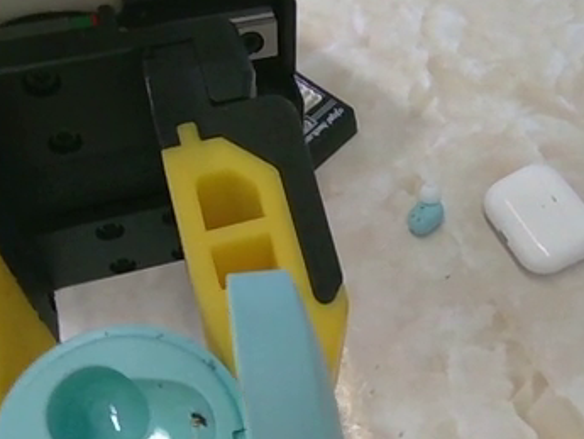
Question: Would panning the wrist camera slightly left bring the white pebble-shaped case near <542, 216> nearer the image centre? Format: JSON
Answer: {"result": "no"}

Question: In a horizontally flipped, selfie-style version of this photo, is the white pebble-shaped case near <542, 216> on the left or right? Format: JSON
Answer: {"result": "left"}

